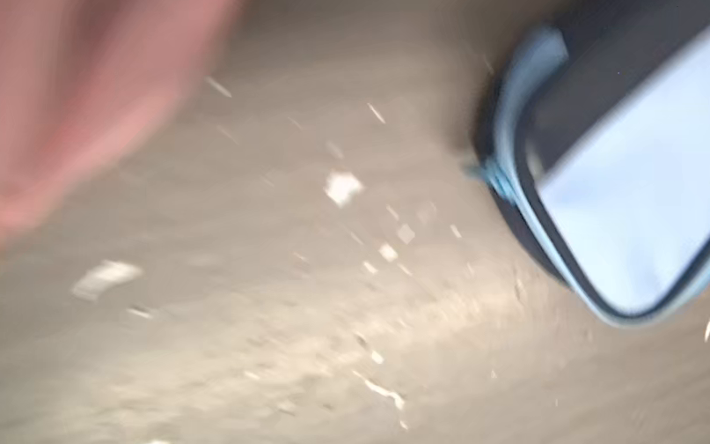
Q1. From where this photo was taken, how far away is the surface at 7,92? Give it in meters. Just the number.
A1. 0.147

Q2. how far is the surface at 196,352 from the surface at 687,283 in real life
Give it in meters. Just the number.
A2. 0.175

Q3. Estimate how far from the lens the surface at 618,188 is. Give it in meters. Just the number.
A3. 0.184

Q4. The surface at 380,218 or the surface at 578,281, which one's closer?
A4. surface at 578,281

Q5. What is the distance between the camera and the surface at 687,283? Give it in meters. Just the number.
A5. 0.199

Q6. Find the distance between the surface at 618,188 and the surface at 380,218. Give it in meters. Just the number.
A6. 0.087

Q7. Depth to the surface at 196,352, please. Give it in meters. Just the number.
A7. 0.228

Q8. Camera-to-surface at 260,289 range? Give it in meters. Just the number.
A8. 0.225

